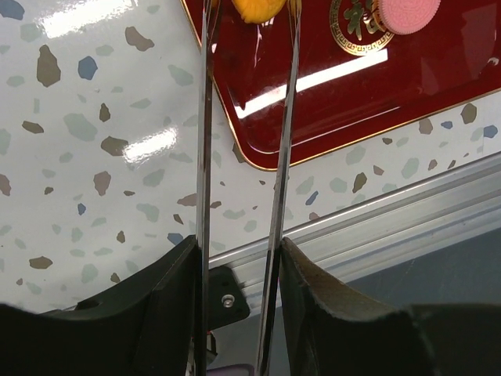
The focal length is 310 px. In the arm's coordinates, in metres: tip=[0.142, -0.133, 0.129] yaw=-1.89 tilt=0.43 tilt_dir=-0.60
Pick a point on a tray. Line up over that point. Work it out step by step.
Tray: at (369, 81)
Spot straight below the gripper: (226, 161)
Offset right in the image ≈ 0.114 m
Offset up in the image ≈ 0.063 m
Image right, in the arm's axes = (cos(yaw), sin(yaw)) = (cos(-1.89), sin(-1.89)) = (-0.314, -0.949)
Image up, in the arm's axes = (-sin(yaw), cos(yaw)) = (0.949, -0.314)
Move = offset right × image right + offset up × image up = 0.114 × (-0.314, -0.949) + 0.063 × (0.949, -0.314) = (0.024, -0.128) m
Target = tip + move = (0.142, -0.133) + (0.024, -0.128) = (0.166, -0.261) m
Distance to move = √(0.024² + (-0.128)²) = 0.130 m
Lined up before the move (within 0.02 m)? 0.130 ≥ 0.02, so no
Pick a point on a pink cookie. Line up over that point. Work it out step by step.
Pink cookie: at (404, 17)
Spot straight below the gripper: (226, 161)
Offset right in the image ≈ 0.127 m
Offset up in the image ≈ 0.106 m
Image right, in the arm's axes = (cos(yaw), sin(yaw)) = (cos(-1.89), sin(-1.89)) = (-0.314, -0.949)
Image up, in the arm's axes = (-sin(yaw), cos(yaw)) = (0.949, -0.314)
Move = offset right × image right + offset up × image up = 0.127 × (-0.314, -0.949) + 0.106 × (0.949, -0.314) = (0.061, -0.154) m
Target = tip + move = (0.142, -0.133) + (0.061, -0.154) = (0.203, -0.287) m
Distance to move = √(0.061² + (-0.154)²) = 0.166 m
Lined up before the move (within 0.02 m)? 0.166 ≥ 0.02, so no
